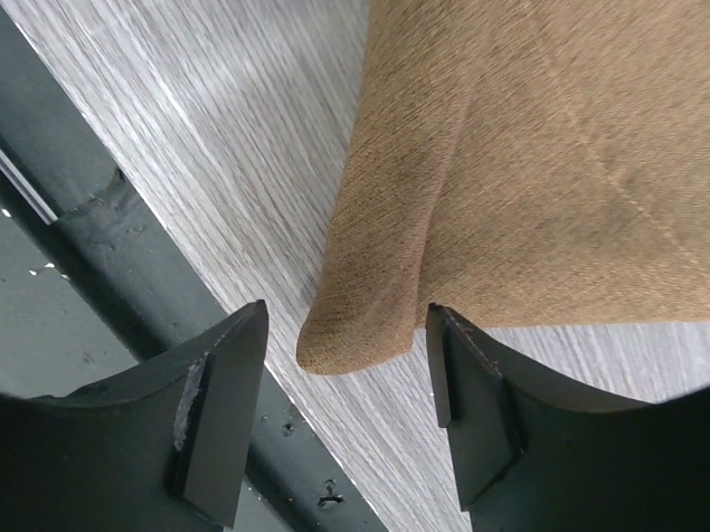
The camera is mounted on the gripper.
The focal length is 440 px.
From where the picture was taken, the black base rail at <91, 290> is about 0.172m away.
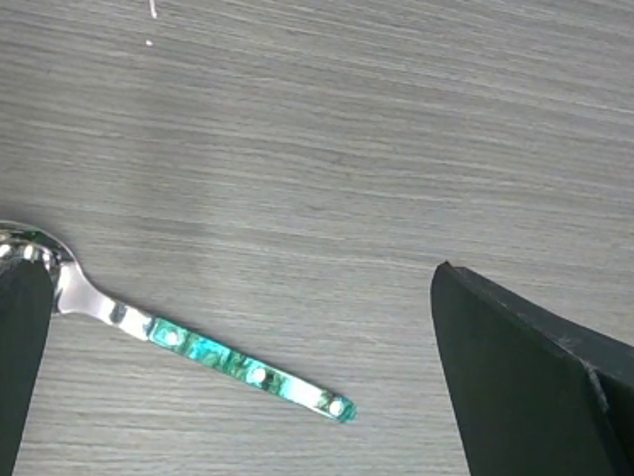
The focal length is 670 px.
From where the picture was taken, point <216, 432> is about 0.333m away.
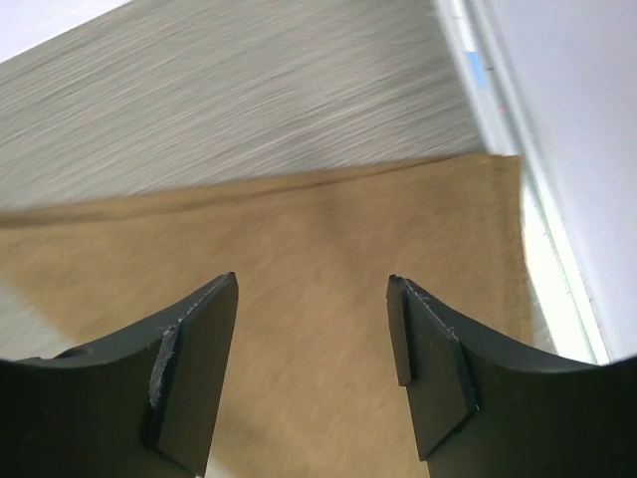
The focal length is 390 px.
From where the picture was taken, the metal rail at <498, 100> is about 0.292m away.
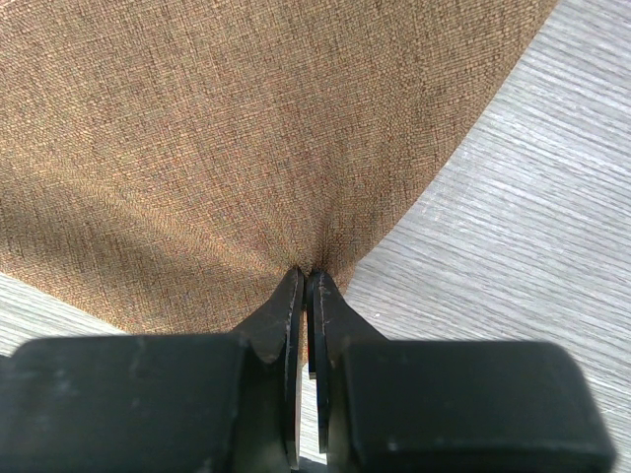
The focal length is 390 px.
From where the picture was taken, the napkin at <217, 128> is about 0.130m away.
